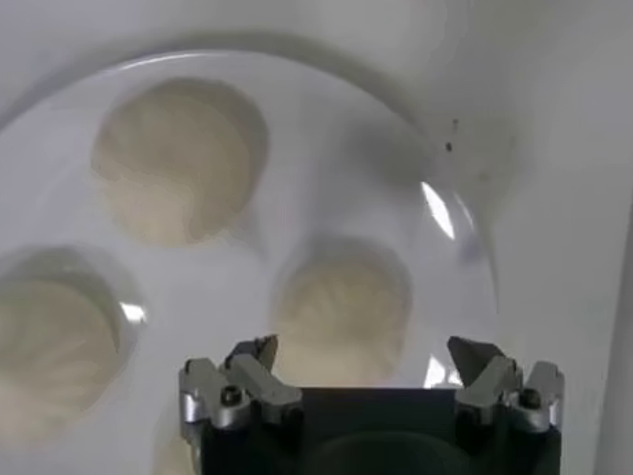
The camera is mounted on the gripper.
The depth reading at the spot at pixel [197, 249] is 265mm.
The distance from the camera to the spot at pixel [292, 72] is 249mm.
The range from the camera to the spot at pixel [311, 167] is 268mm.
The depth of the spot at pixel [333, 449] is 132mm.
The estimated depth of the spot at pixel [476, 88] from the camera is 287mm.
